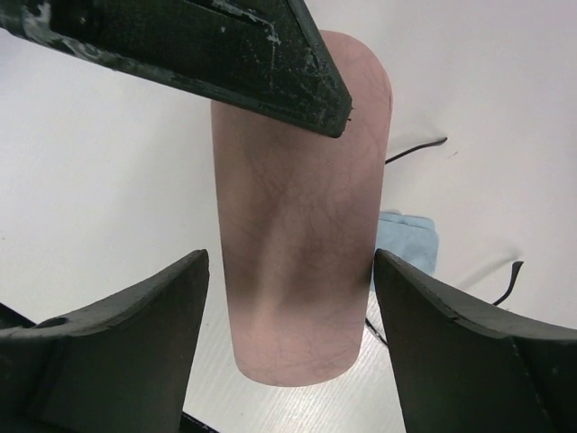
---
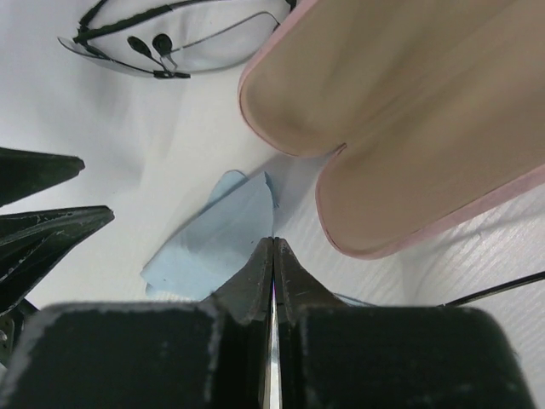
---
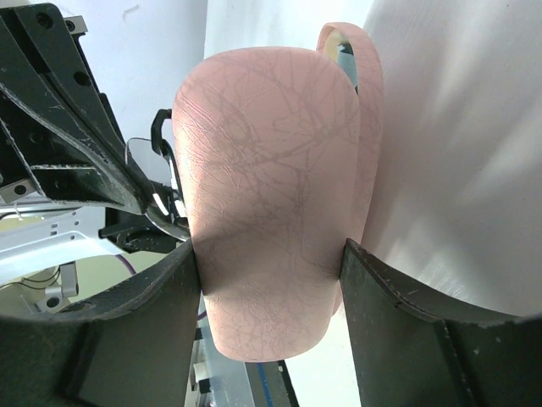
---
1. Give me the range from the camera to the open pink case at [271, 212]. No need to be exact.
0.12 m
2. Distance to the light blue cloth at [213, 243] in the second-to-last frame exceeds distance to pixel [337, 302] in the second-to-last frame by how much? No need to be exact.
0.15 m
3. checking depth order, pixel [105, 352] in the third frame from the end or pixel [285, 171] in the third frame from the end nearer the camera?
pixel [105, 352] in the third frame from the end
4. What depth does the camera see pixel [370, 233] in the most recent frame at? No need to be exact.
0.17 m
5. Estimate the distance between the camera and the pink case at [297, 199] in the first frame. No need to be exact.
0.12 m
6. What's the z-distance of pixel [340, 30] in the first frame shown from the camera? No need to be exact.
0.32 m
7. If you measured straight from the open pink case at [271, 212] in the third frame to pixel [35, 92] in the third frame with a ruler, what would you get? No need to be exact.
0.15 m
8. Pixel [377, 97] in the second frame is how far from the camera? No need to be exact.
0.16 m
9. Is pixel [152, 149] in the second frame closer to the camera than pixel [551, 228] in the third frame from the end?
yes
